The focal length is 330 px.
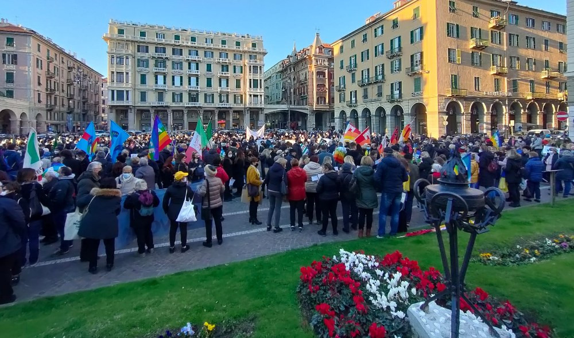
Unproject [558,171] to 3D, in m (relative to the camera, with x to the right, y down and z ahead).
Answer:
(9.48, 0.09, 11.50)

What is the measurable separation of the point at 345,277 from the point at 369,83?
1858 inches

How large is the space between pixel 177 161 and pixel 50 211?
3910 millimetres

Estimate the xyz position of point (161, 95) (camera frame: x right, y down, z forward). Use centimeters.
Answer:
(-2482, -1460, 6525)

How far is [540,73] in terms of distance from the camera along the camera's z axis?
4484 cm

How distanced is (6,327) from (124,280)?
1.75 m

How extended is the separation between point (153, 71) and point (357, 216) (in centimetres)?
6553

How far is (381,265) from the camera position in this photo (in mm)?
5449

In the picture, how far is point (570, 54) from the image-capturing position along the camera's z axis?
2191cm

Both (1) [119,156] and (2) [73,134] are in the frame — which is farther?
(2) [73,134]

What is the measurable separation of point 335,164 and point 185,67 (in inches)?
2505

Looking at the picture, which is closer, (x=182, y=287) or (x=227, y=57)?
(x=182, y=287)

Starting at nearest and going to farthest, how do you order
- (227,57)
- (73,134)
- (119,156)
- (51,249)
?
(51,249)
(119,156)
(73,134)
(227,57)

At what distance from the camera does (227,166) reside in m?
12.2

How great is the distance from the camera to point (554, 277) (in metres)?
5.34

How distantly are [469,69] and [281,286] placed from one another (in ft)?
143

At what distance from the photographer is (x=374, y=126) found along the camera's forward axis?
48.5 m

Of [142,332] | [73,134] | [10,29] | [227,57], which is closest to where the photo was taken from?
[142,332]

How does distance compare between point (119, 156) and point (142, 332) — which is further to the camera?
point (119, 156)

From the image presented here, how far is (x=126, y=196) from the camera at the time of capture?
7035 mm

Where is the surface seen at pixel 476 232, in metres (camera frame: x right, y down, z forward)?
(1.70, 0.57, 2.97)

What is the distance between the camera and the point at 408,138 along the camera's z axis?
16.9 m

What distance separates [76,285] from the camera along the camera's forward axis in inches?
229
